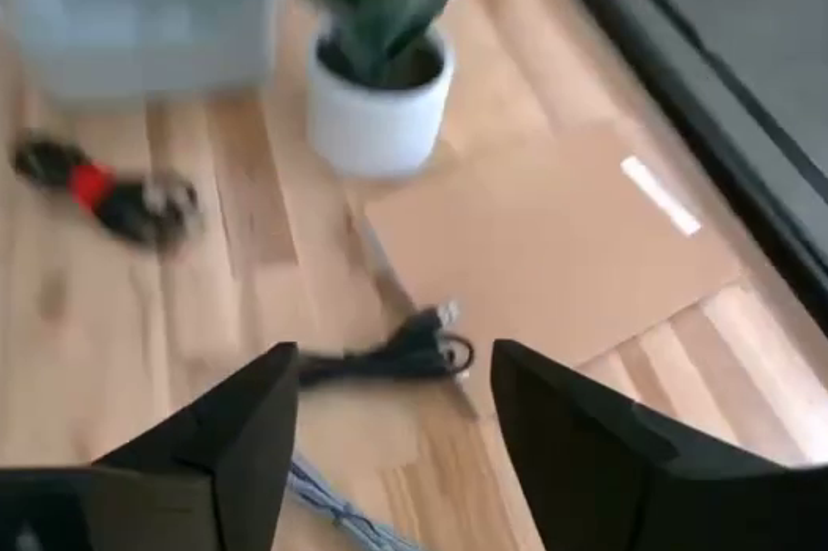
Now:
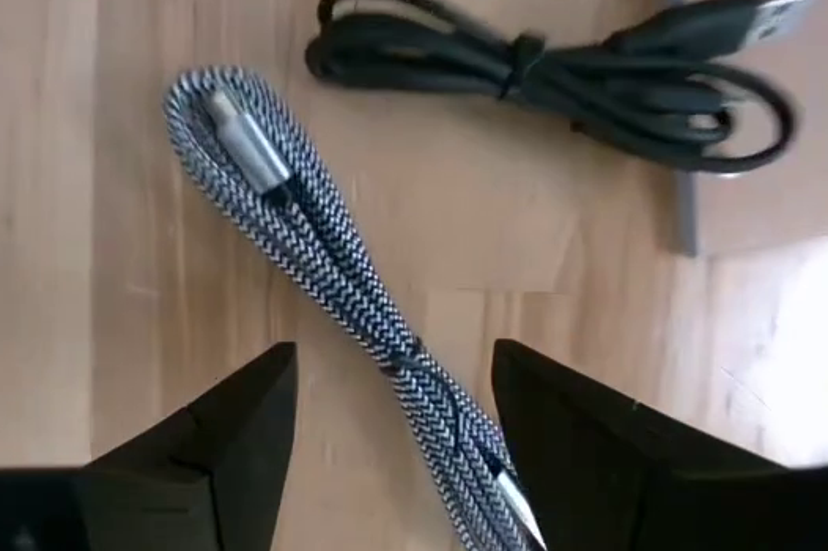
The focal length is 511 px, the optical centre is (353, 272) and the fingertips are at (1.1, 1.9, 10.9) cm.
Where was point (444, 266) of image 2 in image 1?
[355, 465]
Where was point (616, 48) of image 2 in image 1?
[391, 341]
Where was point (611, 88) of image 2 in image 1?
[401, 357]
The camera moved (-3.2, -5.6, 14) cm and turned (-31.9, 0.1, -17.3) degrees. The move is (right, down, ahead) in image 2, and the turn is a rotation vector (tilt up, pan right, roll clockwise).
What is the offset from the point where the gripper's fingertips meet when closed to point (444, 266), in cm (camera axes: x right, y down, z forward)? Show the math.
Match in image 1: (355, 465)
Lens distortion: small
Without the rotation = (355, 465) rotated by (31.9, -0.1, 17.3) degrees = (342, 167)
Disparity in x = 342 - 444 = -102 px
Pixels from centre = 342 - 353 = -11 px
Depth = (focal length * move right - pixels from centre * move ahead) / disparity = (511 * (-3.2) - (-11) * 14) / (-102) = (-1635.2 - (-154)) / (-102) = -1481.2 / (-102) = 14.5 cm
Right of the camera = (x - centre x) * depth / focal length = (444 - 353) * 14.5 / 511 = 2.6 cm
Down from the camera = (y - centre y) * depth / focal length = (266 - 272) * 14.5 / 511 = -0.2 cm
Offset = (right, down, depth) - fingertips = (2.6, -0.2, 14.5) - (1.1, 1.9, 10.9) = (1.5, -2.1, 3.6) cm
Would the fingertips close on that exact spot? no
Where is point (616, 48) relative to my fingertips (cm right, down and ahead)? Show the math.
Match in image 1: (391, 341)
Lens distortion: small
Without the rotation = (391, 341) rotated by (31.9, -0.1, 17.3) degrees = (415, 56)
Disparity in x = 415 - 616 = -201 px
Pixels from centre = 415 - 353 = 62 px
Depth = (focal length * move right - pixels from centre * move ahead) / disparity = (511 * (-3.2) - 62 * 14) / (-201) = (-1635.2 - 868) / (-201) = -2503.2 / (-201) = 12.5 cm
Right of the camera = (x - centre x) * depth / focal length = (616 - 353) * 12.5 / 511 = 6.4 cm
Down from the camera = (y - centre y) * depth / focal length = (48 - 272) * 12.5 / 511 = -5.5 cm
Offset = (right, down, depth) - fingertips = (6.4, -5.5, 12.5) - (1.1, 1.9, 10.9) = (5.3, -7.4, 1.6) cm
Would the fingertips close on that exact spot? no
